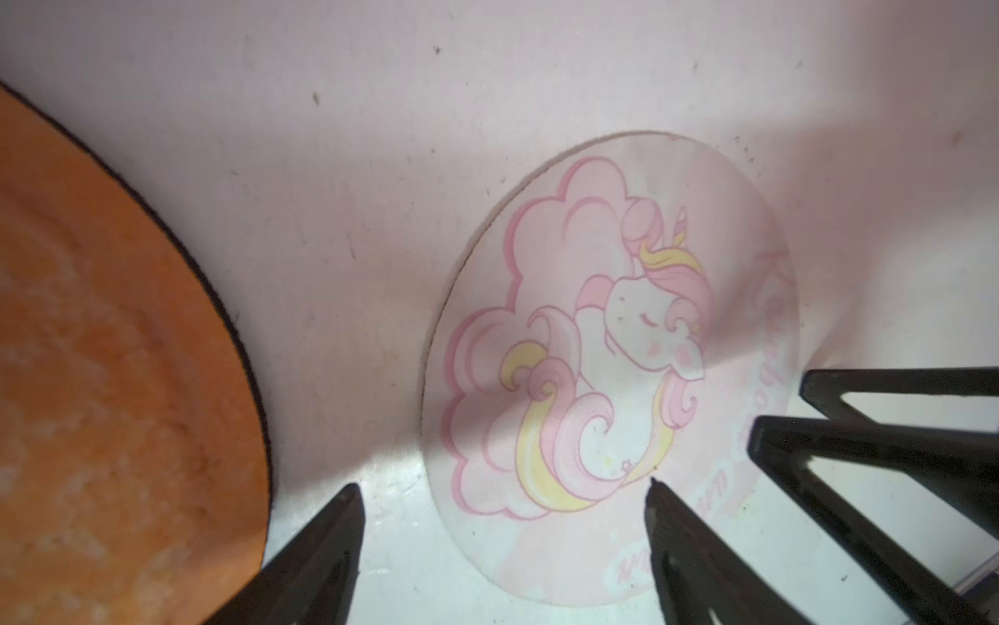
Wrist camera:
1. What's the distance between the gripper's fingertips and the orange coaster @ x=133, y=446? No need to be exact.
~9 centimetres
